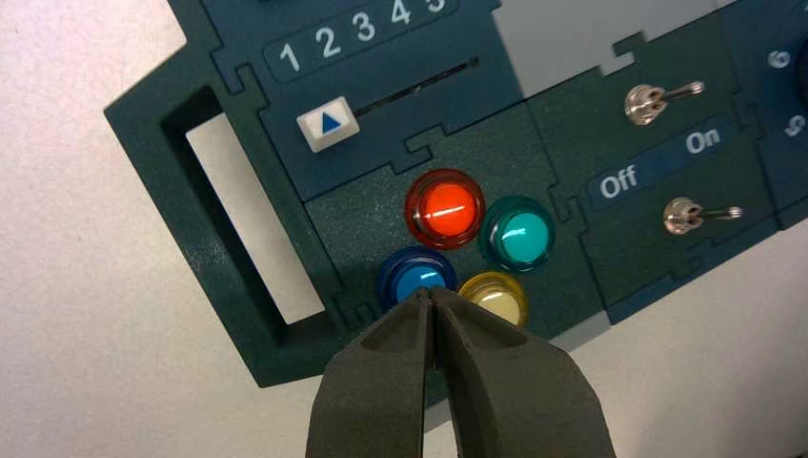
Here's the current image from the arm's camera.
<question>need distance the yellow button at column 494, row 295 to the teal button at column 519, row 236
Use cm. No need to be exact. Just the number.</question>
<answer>3</answer>
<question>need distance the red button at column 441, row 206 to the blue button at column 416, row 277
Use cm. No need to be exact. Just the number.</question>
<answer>3</answer>
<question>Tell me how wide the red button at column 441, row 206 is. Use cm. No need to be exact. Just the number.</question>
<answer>3</answer>
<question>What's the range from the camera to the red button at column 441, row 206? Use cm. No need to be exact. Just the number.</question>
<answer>16</answer>
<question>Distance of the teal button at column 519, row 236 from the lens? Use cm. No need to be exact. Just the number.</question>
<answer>17</answer>
